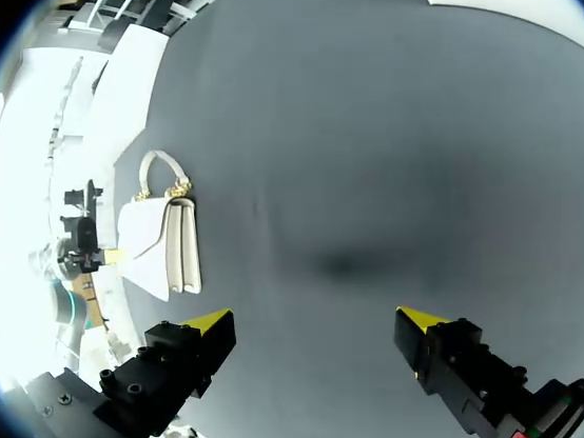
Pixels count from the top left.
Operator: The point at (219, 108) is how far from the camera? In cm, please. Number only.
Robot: 25.8
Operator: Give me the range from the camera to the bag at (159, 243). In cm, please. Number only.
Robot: 24.5
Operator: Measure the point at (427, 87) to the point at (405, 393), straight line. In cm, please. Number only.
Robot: 27.9
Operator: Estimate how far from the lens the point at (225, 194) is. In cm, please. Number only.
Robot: 25.0
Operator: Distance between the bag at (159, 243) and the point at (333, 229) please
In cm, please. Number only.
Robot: 21.3
